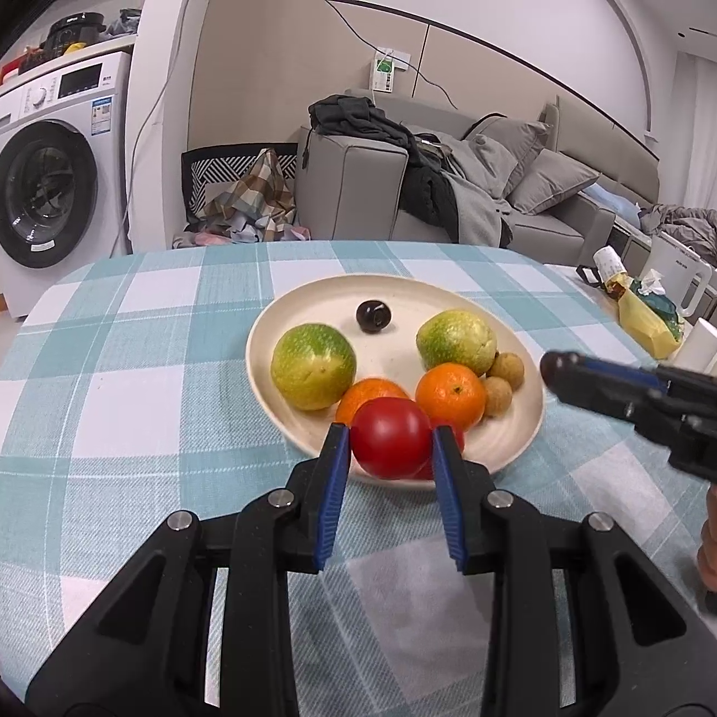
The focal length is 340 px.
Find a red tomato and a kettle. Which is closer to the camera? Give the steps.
Red tomato: pixel (389, 429), depth ≈ 11.5 cm
Kettle: pixel (677, 262), depth ≈ 59.6 cm
Comparison: 11.5 < 59.6
Closer to the camera: red tomato
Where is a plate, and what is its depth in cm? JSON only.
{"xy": [389, 354], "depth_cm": 24.7}
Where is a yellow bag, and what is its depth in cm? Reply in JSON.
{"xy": [640, 322], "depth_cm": 52.6}
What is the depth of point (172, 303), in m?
0.251
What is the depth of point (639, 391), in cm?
11.6
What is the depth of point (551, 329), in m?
0.335
